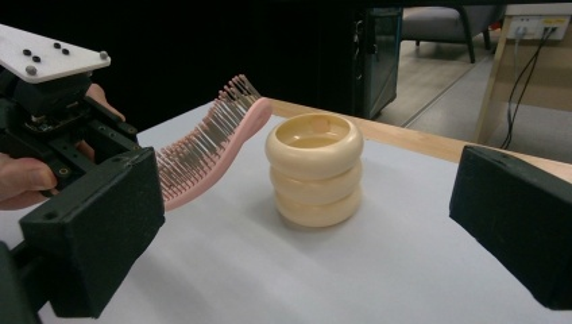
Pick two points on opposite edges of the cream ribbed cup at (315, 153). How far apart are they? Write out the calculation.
Physical span ≈ 12.8 cm
Edge pixels: (315, 114), (315, 226)
Span in pixels = 226 - 114 = 112 px
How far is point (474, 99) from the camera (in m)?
2.156
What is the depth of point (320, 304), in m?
0.251
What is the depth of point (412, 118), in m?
2.013
